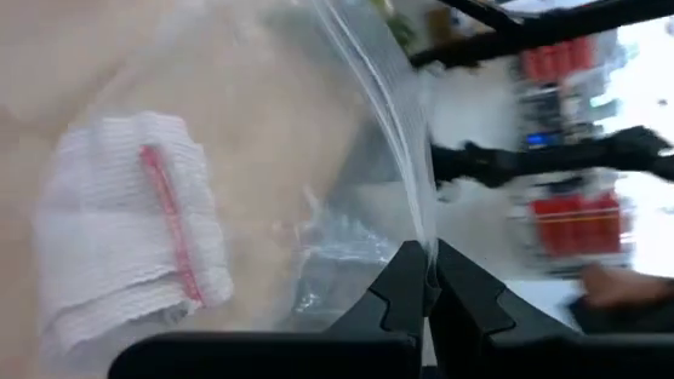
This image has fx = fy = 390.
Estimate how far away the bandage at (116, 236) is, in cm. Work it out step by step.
Physical size ≈ 12.3 cm
Endpoints: (38, 251), (217, 219)
Size in the image = √((217 - 38)² + (251 - 219)²) = 182 px
Depth = focal length · physical size / size in the image = 390 · 12.3 / 182 = 26.4 cm
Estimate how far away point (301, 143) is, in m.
0.46
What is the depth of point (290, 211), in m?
0.43
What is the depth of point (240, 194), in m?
0.37
